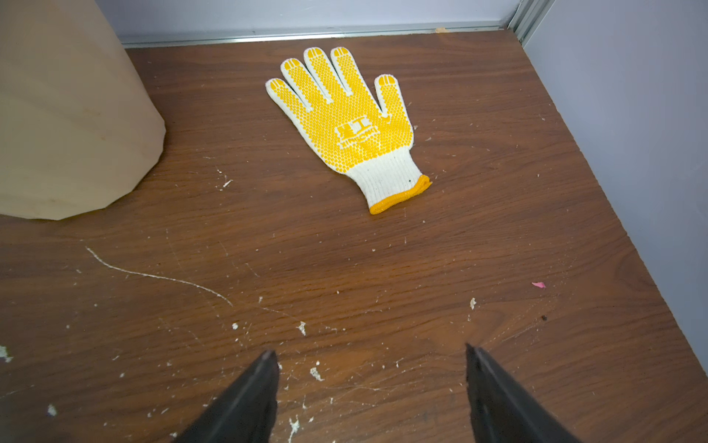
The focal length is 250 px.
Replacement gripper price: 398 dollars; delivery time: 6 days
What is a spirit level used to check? A spirit level is used to check whether a surface is perfectly horizontal or vertical.
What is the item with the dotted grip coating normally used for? Protecting hands during work
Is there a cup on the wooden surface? No, there isn't.
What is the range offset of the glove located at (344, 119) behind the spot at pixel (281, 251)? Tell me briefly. Looks like 5.4 centimetres.
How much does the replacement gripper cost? The replacement gripper costs 398 dollars.
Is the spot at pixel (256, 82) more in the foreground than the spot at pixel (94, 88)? No.
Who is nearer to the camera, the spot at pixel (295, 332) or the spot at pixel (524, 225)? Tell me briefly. It looks like the spot at pixel (295, 332) is nearer.
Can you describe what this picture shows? A yellow and white work glove lies on a dark wood-grain surface scattered with small bits of debris, with two dark gripper fingers at the bottom edge.
